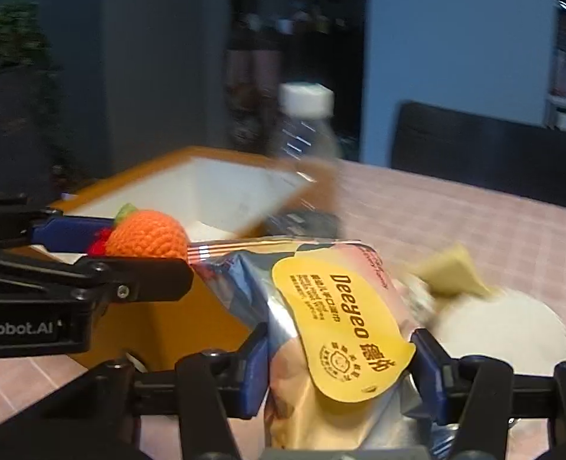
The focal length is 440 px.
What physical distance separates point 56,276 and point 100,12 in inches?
93.61

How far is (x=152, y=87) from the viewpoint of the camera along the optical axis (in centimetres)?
246.2

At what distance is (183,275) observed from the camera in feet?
0.604

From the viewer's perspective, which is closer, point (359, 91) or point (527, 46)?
point (527, 46)

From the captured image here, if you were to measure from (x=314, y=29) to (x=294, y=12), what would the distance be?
0.299m

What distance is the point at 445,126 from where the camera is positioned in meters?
0.820

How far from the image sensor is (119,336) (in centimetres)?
30.8

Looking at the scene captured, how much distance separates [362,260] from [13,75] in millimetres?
1837

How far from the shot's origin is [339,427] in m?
0.112

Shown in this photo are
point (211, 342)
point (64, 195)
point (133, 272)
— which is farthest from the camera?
point (64, 195)

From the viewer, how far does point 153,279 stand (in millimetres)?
168

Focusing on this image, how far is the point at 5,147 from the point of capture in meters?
1.519

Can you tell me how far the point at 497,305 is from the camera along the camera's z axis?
1.192ft

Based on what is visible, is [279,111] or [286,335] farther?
[279,111]

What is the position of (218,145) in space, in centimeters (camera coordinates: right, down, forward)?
(-46.0, -58.8, 304.6)

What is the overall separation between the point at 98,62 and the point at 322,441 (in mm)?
2418

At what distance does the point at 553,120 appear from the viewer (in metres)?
1.713

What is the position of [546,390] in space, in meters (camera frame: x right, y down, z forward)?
(0.055, 0.035, 0.077)

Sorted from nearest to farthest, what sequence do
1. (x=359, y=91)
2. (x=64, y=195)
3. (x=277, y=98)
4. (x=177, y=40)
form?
(x=64, y=195) → (x=177, y=40) → (x=277, y=98) → (x=359, y=91)

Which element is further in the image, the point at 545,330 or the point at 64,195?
the point at 64,195

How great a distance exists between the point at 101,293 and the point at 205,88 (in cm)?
288.0

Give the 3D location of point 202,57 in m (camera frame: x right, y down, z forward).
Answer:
(-0.554, -1.115, 2.703)

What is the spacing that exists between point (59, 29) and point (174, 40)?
2.665 feet
